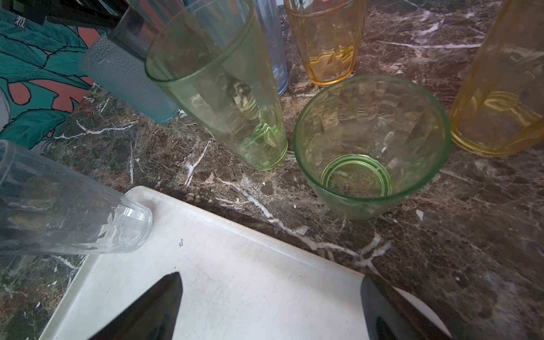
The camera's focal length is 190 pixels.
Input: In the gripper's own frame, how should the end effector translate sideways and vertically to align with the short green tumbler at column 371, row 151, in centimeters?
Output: right 9.8 centimeters; up 2.4 centimeters
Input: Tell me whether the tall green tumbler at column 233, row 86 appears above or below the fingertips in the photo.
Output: above
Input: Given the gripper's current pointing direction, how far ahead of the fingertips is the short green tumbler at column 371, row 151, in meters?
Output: 0.113 meters
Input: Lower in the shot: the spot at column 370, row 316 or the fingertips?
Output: the spot at column 370, row 316
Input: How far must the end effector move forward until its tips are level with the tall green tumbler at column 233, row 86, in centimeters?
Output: 7.2 centimeters
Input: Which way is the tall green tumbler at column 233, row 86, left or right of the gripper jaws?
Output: left
